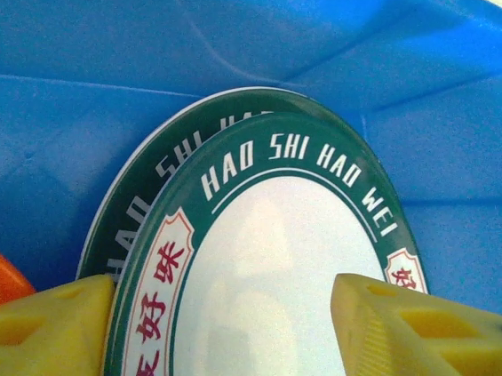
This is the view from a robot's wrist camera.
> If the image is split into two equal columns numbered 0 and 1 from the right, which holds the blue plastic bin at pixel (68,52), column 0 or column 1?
column 1
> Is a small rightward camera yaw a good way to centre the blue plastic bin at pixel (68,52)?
no
